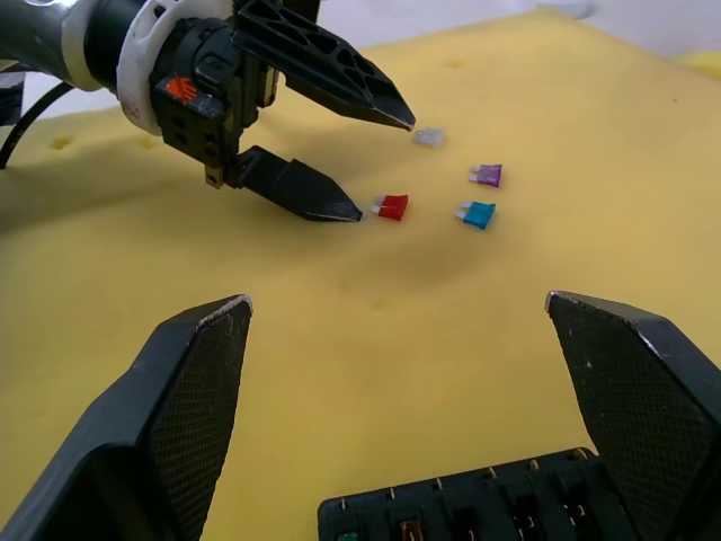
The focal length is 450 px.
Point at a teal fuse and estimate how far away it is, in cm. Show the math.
Pixel: (477, 214)
Endpoints: (461, 206), (491, 217)
Apparent size = √((491 - 461)² + (217 - 206)²) = 32 px
Actual size ≈ 1.8 cm
Depth = focal length × actual size / apparent size = 450 × 1.8 / 32 = 25.3 cm
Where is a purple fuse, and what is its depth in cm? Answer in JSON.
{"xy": [487, 175], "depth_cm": 26.5}
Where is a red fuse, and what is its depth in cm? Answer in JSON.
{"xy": [391, 205], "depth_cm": 24.2}
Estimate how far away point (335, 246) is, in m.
0.23
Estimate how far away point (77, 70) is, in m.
0.20
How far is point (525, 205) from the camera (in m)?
0.25
